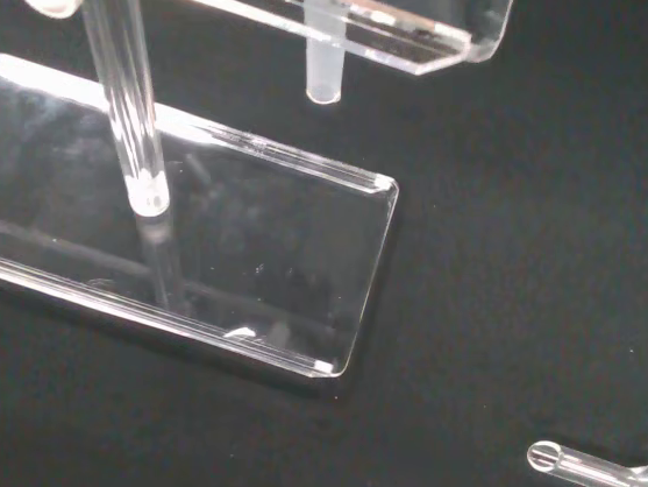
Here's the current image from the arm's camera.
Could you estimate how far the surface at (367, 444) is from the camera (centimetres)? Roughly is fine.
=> 27 centimetres
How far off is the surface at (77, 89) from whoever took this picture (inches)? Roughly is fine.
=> 13 inches
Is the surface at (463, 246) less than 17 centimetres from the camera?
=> No
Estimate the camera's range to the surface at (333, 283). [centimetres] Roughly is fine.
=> 29 centimetres
